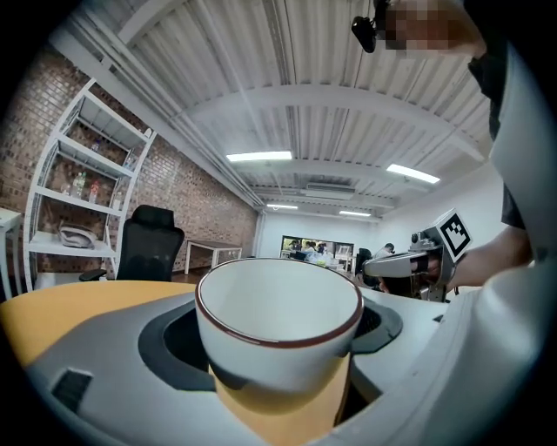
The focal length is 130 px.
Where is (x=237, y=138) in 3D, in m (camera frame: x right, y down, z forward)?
(-0.843, -1.778, 2.413)

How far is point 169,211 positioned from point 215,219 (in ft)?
8.839

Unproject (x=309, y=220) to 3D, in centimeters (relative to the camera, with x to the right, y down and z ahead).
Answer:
(134.9, -11.3, 555.7)

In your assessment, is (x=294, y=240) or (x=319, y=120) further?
(x=294, y=240)

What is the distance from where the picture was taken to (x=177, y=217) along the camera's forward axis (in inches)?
87.40

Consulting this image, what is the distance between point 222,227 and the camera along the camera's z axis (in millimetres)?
3818

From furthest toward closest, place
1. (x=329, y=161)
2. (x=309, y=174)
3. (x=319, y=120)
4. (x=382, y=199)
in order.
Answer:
1. (x=382, y=199)
2. (x=309, y=174)
3. (x=329, y=161)
4. (x=319, y=120)

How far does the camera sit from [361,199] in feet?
13.746

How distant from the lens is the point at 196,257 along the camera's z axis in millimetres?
2826

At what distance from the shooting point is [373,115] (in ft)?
4.509

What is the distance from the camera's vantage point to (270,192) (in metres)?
4.735

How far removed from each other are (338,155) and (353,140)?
0.524m

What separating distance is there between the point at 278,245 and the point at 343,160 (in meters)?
4.110

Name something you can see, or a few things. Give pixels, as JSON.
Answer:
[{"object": "cup", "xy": [279, 305]}]

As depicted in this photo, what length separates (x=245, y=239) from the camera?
5.574 meters

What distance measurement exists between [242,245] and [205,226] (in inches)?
92.80

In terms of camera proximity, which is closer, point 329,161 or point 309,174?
point 329,161

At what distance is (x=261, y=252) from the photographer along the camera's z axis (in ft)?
19.086
